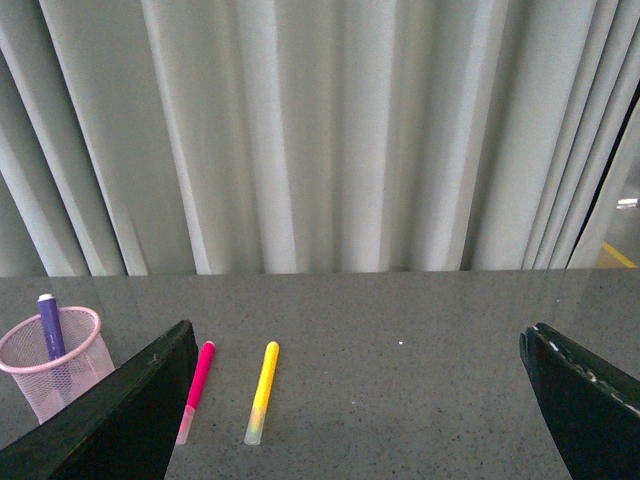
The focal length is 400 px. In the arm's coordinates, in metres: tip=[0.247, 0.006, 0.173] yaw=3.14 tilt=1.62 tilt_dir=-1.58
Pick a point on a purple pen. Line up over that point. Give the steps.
Purple pen: pixel (49, 326)
Where the gripper would land: below the image
Offset right in the image ≈ -0.276 m
Offset up in the image ≈ 0.227 m
Image right, in the arm's axes = (cos(yaw), sin(yaw)) = (cos(3.14), sin(3.14)) = (-1.000, 0.002)
Image up, in the arm's axes = (-sin(yaw), cos(yaw)) = (-0.002, -1.000)
Move = offset right × image right + offset up × image up = -0.276 × (-1.000, 0.002) + 0.227 × (-0.002, -1.000) = (0.276, -0.228) m
New position = tip + move = (0.247, 0.006) + (0.276, -0.228) = (0.523, -0.222) m
Length of the move = √(0.276² + (-0.228)²) = 0.358 m
Lined up already (within 0.02 m)? 0.358 ≥ 0.02, so no
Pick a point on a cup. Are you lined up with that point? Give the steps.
Cup: pixel (53, 369)
Where the gripper would land: below the image
Offset right in the image ≈ -0.251 m
Offset up in the image ≈ 0.184 m
Image right, in the arm's axes = (cos(yaw), sin(yaw)) = (cos(3.14), sin(3.14)) = (-1.000, 0.002)
Image up, in the arm's axes = (-sin(yaw), cos(yaw)) = (-0.002, -1.000)
Move = offset right × image right + offset up × image up = -0.251 × (-1.000, 0.002) + 0.184 × (-0.002, -1.000) = (0.251, -0.185) m
New position = tip + move = (0.247, 0.006) + (0.251, -0.185) = (0.498, -0.179) m
Length of the move = √(0.251² + (-0.185)²) = 0.312 m
Lined up (within 0.02 m)? 0.312 ≥ 0.02, so no
